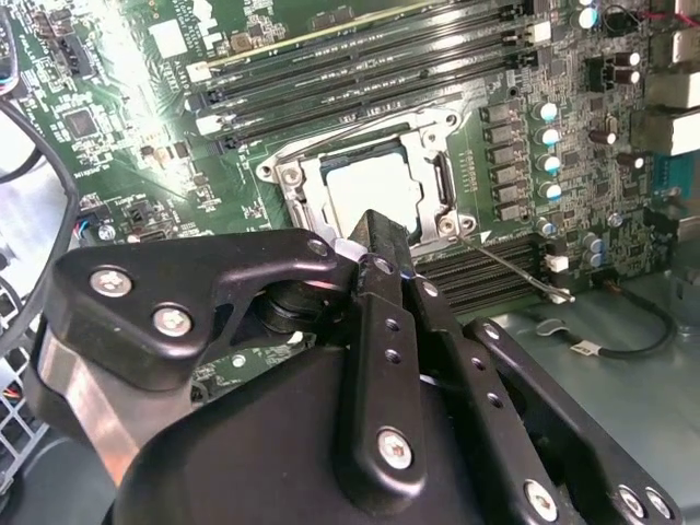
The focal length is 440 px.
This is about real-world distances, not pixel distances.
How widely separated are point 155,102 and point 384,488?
0.651 feet

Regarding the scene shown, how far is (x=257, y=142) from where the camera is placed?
0.210 meters

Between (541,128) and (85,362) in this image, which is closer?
(85,362)

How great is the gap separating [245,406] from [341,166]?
158 millimetres

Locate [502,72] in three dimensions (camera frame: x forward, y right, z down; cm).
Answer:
(20.6, 7.4, -8.9)

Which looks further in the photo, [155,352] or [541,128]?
[541,128]

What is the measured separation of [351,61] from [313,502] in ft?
0.604

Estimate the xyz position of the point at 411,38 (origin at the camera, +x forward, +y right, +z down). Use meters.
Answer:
(0.195, 0.029, -0.100)

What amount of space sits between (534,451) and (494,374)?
0.020m

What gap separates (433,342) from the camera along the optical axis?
0.107 m

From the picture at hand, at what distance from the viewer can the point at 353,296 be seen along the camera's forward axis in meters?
0.112

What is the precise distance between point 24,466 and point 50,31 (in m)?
0.229

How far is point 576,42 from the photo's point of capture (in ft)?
0.666

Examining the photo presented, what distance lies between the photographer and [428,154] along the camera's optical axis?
0.710 ft

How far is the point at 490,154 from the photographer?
219 millimetres

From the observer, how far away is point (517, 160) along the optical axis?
0.223m

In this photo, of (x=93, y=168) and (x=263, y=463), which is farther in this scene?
(x=93, y=168)

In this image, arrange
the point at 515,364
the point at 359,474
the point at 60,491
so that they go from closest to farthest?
the point at 359,474
the point at 515,364
the point at 60,491

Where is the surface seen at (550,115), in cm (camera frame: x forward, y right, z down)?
(20.7, 9.7, -6.9)

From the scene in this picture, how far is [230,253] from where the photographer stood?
0.318 ft

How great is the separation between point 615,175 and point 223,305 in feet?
0.745

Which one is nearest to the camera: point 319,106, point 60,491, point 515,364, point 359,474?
point 359,474

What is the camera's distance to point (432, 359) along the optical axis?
0.105m
